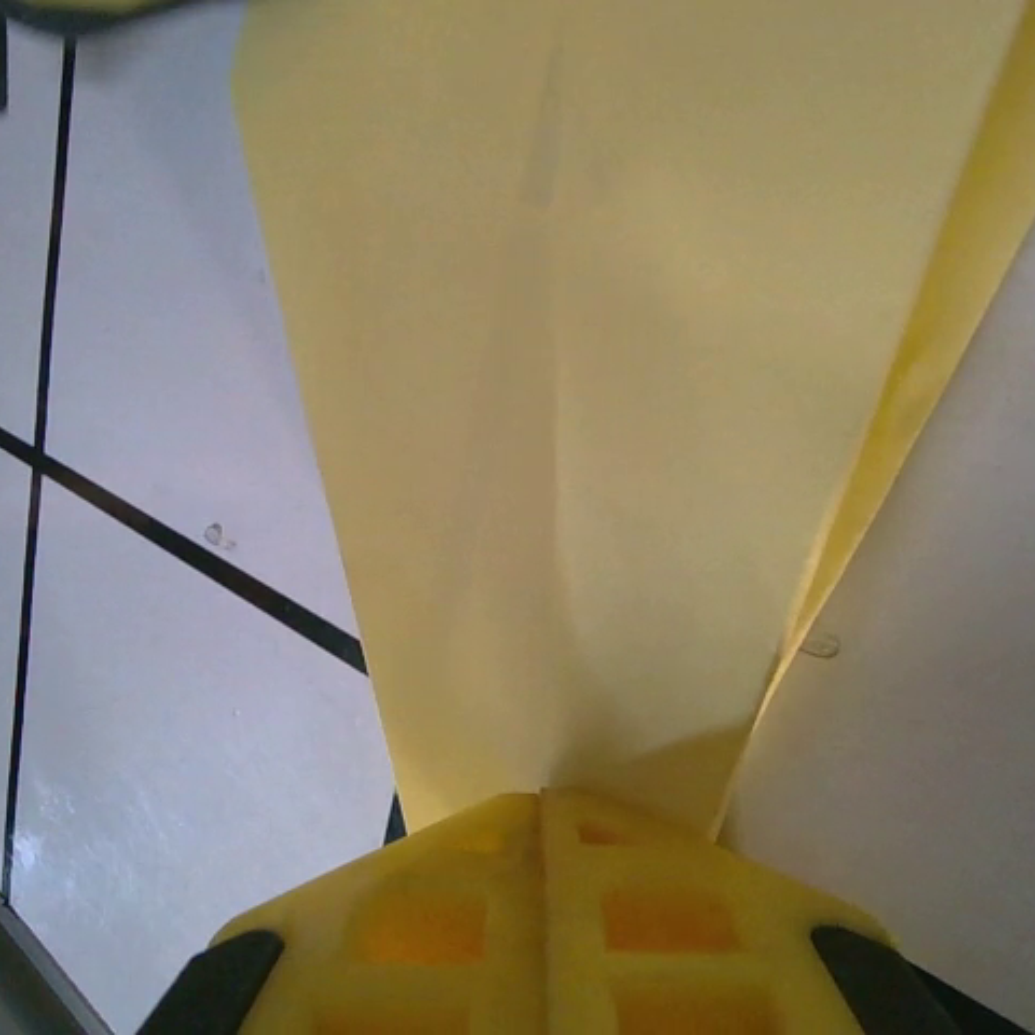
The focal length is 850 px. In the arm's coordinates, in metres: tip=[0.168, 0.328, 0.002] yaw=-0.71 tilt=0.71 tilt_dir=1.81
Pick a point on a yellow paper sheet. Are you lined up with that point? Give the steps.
Yellow paper sheet: pixel (602, 249)
Spot straight below the gripper: (551, 834)
Offset right in the picture ~ 0.008 m
Offset up in the picture ~ 0.062 m
Picture right, in the arm's axes = (cos(yaw), sin(yaw)) = (cos(-0.71), sin(-0.71)) = (0.758, -0.652)
Picture up, in the arm's axes = (-sin(yaw), cos(yaw)) = (0.652, 0.758)
Move = offset right * picture right + offset up * picture up = 0.008 * (0.758, -0.652) + 0.062 * (0.652, 0.758) = (0.046, 0.042) m
New position = tip + move = (0.168, 0.328) + (0.046, 0.042) = (0.214, 0.370) m
Distance to move = sqrt(0.046**2 + 0.042**2) = 0.062 m
Lined up (within 0.02 m)? 0.062 >= 0.02, so no
